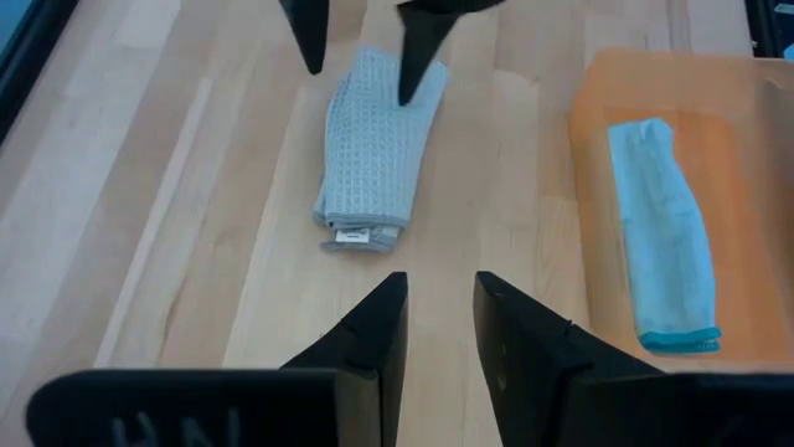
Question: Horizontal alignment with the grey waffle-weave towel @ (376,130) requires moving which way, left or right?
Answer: left

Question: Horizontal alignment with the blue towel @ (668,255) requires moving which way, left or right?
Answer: right

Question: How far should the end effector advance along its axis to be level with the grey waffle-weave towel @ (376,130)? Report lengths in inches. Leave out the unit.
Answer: 10.1

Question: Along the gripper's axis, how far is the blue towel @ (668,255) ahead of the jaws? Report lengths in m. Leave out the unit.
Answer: 0.198

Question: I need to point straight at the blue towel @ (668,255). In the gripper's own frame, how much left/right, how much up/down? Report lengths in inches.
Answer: right: 8.0, then down: 2.9

